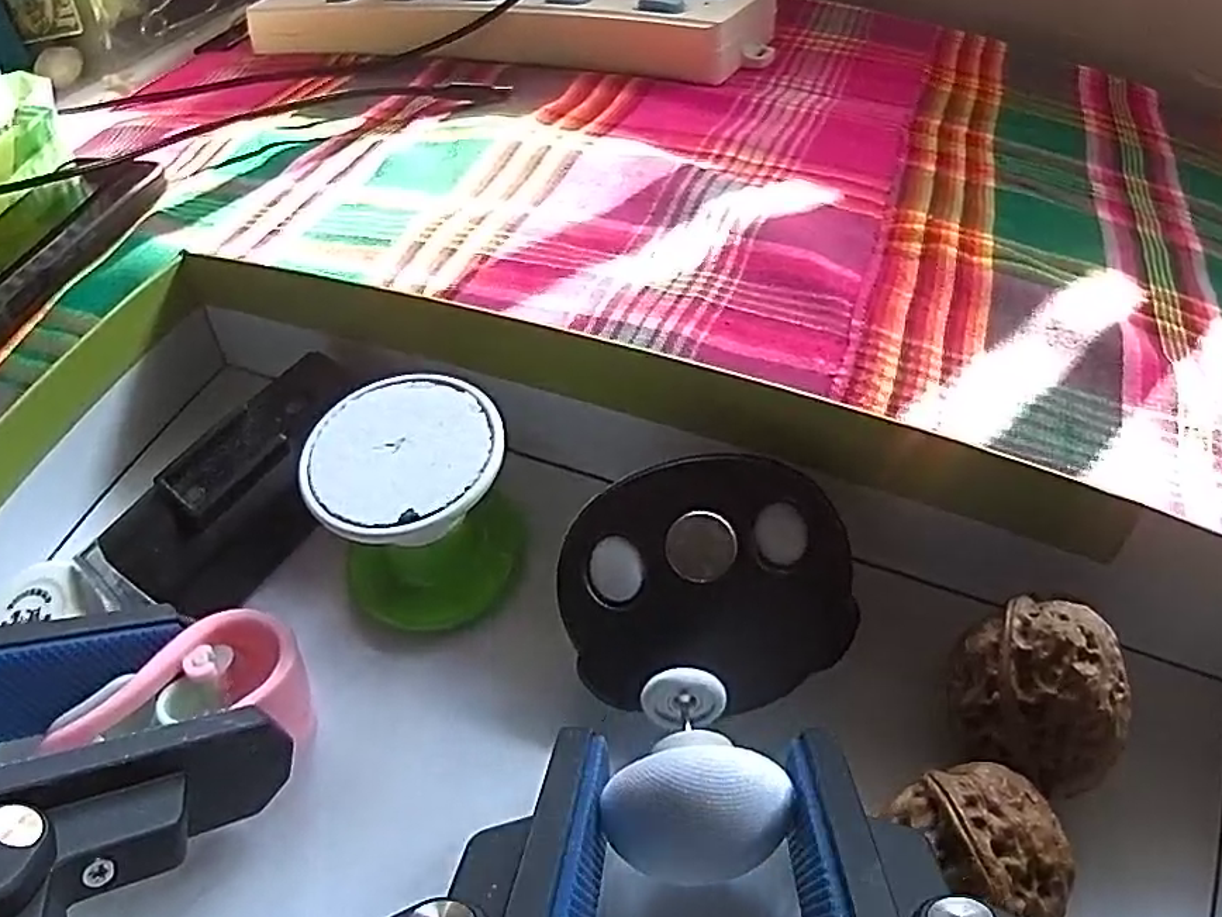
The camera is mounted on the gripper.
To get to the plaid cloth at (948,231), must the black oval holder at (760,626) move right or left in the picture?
right
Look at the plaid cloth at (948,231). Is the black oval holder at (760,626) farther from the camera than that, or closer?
closer
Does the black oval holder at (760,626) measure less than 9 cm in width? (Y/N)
Y
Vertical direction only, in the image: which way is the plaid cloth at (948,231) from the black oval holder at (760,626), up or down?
up
